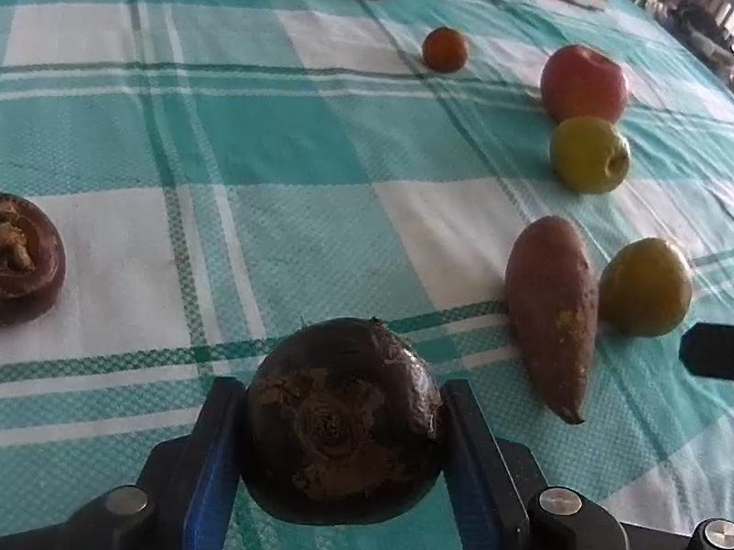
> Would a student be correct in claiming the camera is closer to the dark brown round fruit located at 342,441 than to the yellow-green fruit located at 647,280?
yes
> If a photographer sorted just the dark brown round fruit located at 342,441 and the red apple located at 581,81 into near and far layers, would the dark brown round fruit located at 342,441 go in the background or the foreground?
the foreground
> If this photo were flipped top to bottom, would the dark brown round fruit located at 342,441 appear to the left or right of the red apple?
left
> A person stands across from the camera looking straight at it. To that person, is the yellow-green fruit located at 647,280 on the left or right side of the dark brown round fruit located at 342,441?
left
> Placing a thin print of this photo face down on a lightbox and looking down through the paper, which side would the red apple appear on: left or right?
left
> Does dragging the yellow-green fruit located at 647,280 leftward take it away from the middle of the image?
no
